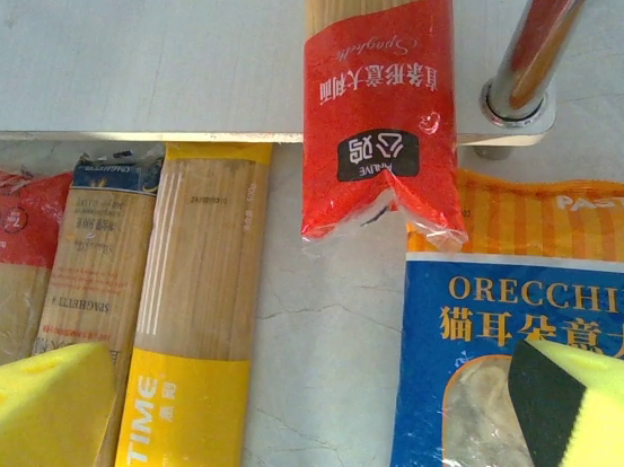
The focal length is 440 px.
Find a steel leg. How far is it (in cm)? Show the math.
Location: (543, 27)
Endpoints: (525, 8), (571, 29)
Size in pixels = sqrt((571 - 525)^2 + (29 - 8)^2) = 51 px
True size: about 1.8 cm
Depth = focal length * true size / size in pixels = 440 * 1.8 / 51 = 15.5 cm
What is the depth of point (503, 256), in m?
0.22
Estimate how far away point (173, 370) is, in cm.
27.4
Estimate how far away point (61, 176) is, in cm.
34.0
